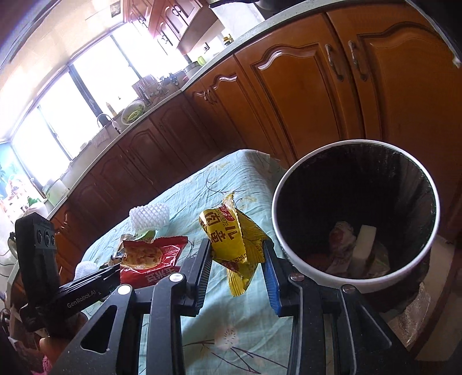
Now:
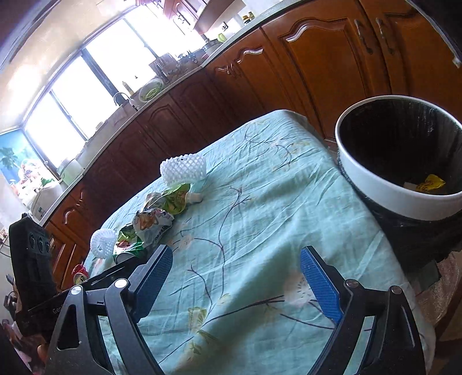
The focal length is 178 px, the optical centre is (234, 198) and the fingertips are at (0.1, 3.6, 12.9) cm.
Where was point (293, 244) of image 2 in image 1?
[221, 304]
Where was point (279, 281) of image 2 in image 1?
[212, 328]
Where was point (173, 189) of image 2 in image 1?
[141, 235]
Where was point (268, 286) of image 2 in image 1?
[204, 330]
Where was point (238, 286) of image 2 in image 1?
[182, 329]
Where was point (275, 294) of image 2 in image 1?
[209, 338]
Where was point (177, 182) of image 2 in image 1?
[143, 229]
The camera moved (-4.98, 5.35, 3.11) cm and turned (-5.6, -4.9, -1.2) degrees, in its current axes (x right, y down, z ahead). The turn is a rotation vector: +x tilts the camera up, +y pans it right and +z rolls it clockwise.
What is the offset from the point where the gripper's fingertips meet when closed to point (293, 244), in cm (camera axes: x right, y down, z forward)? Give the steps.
In image 1: (221, 304)
Lens distortion: too large to triangulate
Depth by eye ~ 13.9 cm
Right of the camera ~ 4.9 cm
Down from the camera ~ 3.9 cm
Offset = (right, down, depth) - fingertips = (4.9, 3.9, 13.9) - (0.1, 3.6, 12.9) = (4.8, 0.3, 1.0) cm
Between the fingers? maybe
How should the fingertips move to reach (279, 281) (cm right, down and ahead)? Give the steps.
In image 1: (212, 328)
Lens distortion: too large to triangulate
Depth by eye ~ 13.1 cm
Right of the camera ~ 3.6 cm
Down from the camera ~ 6.8 cm
Offset = (right, down, depth) - fingertips = (3.6, 6.8, 13.1) - (0.1, 3.6, 12.9) = (3.5, 3.2, 0.2) cm
Between the fingers? no
